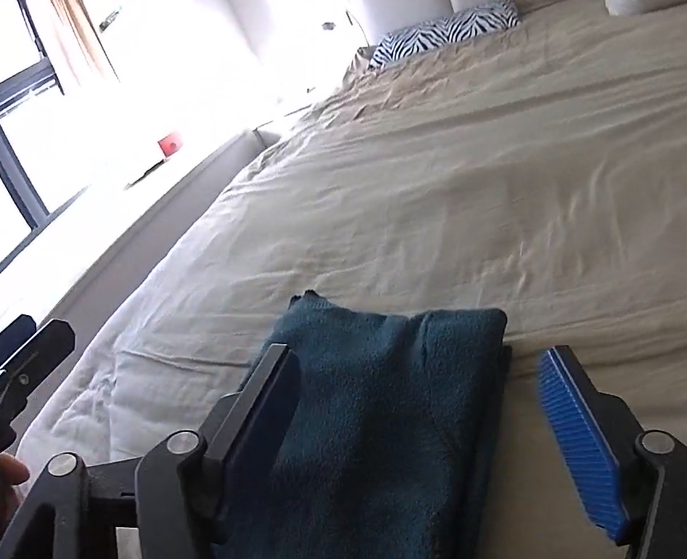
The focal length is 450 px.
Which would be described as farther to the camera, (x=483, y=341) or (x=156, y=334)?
(x=156, y=334)

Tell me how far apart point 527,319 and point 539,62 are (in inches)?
32.89

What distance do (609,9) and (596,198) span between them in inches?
44.56

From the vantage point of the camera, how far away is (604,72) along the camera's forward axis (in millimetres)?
693

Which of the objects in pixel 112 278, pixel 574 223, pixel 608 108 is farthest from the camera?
pixel 112 278

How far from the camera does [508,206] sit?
49.9cm

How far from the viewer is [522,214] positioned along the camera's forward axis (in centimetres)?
47.3

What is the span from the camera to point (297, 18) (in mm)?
2127

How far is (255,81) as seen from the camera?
2.366m

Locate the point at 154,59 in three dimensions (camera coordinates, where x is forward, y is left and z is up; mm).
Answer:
(2237, 1170, 1243)

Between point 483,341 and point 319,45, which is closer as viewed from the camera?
point 483,341

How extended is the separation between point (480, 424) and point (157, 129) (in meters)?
2.781

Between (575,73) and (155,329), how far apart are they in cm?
91.9

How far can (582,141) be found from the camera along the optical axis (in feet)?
1.750

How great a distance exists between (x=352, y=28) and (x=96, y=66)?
1594 mm

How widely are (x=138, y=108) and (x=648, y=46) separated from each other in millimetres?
2681

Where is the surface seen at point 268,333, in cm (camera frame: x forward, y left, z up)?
(51.9, 9.0, -6.4)

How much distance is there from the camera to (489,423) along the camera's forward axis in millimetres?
275

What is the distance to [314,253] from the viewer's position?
2.032ft

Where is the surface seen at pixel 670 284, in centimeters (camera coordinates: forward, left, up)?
(29.8, -27.0, -1.0)

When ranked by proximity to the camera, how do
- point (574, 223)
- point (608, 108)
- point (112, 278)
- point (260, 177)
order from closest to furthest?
point (574, 223)
point (608, 108)
point (260, 177)
point (112, 278)

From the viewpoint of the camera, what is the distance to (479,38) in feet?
4.542
